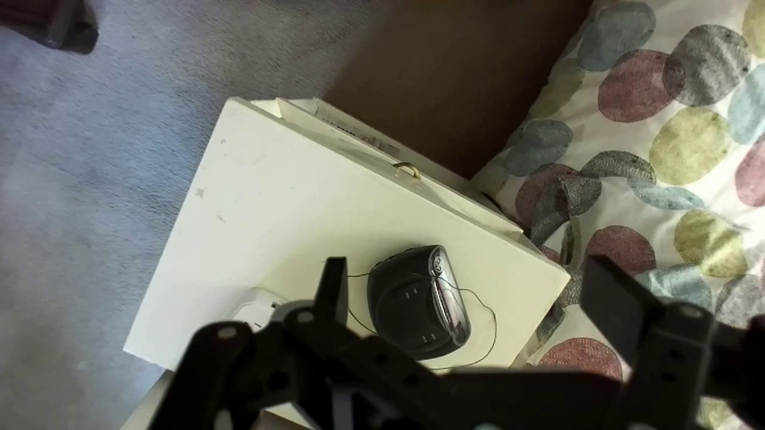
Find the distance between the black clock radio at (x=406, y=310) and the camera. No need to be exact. Close to 20 inches.
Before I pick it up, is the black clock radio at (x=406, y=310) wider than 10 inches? No.
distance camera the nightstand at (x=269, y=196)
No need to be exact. Depth: 20 inches.
